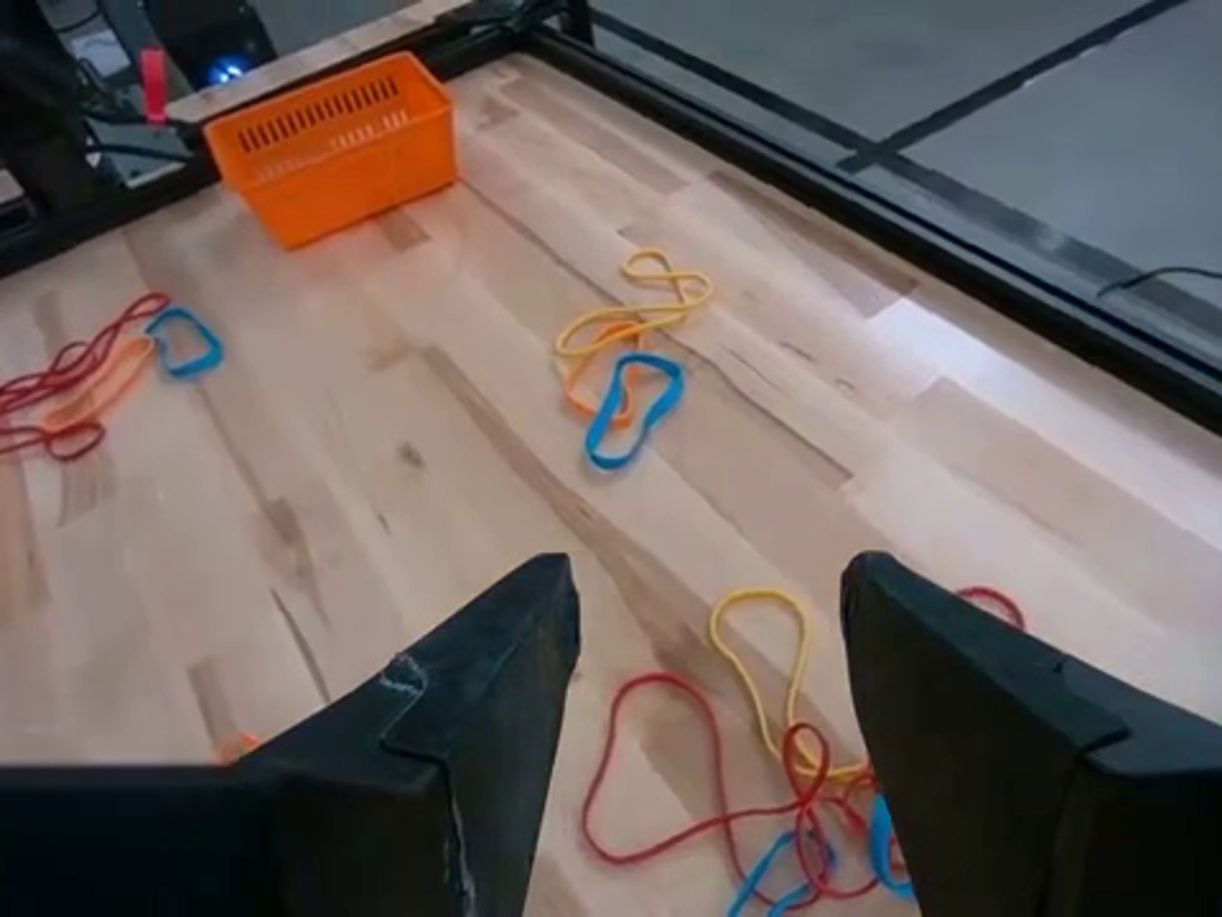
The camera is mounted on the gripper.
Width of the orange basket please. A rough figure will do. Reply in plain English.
About 14 centimeters.

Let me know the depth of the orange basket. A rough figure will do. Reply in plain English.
I'd estimate 52 centimeters.

